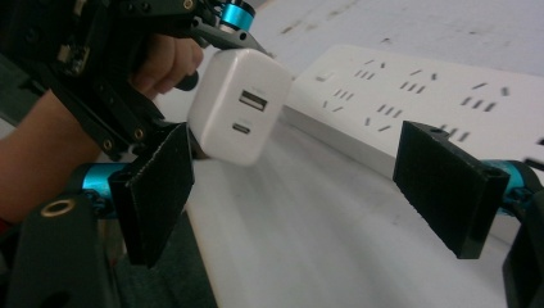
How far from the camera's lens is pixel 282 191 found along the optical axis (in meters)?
0.222

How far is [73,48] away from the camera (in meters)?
0.150

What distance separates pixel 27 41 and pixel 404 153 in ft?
0.605

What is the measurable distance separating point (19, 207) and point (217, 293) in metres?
0.230

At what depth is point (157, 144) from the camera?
0.089m

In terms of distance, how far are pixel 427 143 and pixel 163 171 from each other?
8.5 centimetres

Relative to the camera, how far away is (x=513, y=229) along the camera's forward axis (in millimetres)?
115

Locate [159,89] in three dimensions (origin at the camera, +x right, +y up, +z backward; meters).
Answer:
(-0.087, 0.050, -0.215)

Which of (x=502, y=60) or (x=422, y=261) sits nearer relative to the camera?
(x=422, y=261)

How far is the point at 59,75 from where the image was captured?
155 millimetres

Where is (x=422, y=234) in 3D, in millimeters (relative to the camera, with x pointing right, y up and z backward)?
(86, -46, -159)

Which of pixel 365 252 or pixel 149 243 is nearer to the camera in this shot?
pixel 149 243

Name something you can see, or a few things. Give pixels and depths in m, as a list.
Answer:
- strip (424, 96): 0.183 m
- charger (240, 116): 0.115 m

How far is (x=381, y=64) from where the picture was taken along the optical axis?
221 mm

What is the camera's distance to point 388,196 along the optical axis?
0.182m

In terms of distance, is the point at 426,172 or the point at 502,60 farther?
the point at 502,60

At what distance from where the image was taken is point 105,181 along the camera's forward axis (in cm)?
7.9

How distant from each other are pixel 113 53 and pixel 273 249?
0.525ft
